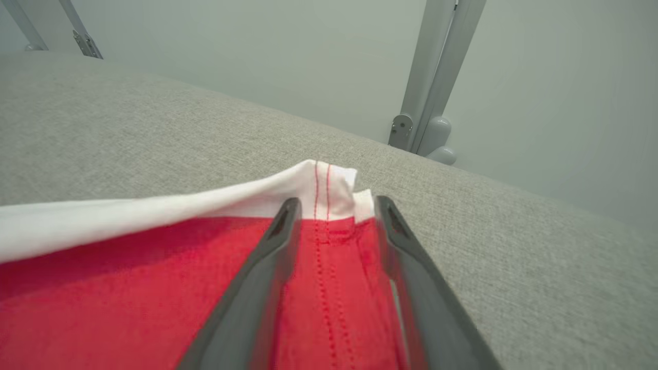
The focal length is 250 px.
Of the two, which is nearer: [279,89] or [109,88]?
[109,88]

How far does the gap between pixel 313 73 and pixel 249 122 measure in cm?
32.5

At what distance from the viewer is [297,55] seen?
46.0 centimetres

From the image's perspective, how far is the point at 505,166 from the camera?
425 millimetres

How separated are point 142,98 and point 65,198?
115 millimetres

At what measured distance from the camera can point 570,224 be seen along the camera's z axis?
13.4cm

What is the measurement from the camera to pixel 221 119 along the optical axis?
0.188 meters

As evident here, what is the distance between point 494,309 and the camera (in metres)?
0.098

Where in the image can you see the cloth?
(128, 288)

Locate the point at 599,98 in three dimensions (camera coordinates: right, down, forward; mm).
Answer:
(345, -110, 308)

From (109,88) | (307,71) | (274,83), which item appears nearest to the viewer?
(109,88)

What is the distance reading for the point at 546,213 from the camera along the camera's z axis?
0.139 meters

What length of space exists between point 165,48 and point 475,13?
2.209 feet

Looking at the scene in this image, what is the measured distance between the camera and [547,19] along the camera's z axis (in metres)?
0.288

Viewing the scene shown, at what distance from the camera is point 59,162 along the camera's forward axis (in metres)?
0.143

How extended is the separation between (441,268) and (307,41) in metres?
0.440

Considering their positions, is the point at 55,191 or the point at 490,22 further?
the point at 490,22

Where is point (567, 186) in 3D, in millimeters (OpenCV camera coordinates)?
(379, 3, 393)
